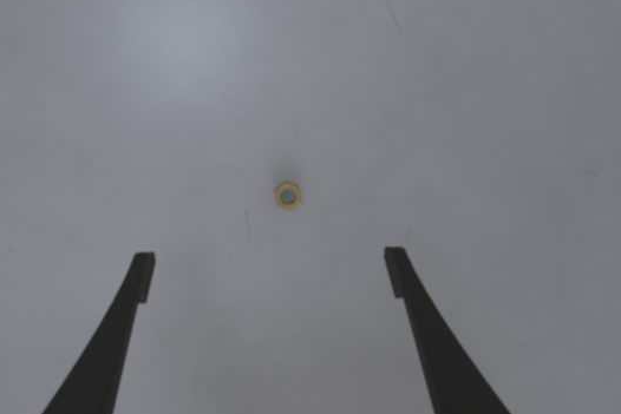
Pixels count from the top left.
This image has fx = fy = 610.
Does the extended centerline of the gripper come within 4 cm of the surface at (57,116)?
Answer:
nope
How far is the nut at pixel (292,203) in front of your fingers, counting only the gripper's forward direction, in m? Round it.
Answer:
0.05 m
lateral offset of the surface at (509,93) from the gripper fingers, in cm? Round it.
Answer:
9 cm right
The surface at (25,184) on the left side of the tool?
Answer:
yep
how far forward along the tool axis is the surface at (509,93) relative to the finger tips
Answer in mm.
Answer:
70 mm
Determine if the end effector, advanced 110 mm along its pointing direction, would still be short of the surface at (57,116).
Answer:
nope
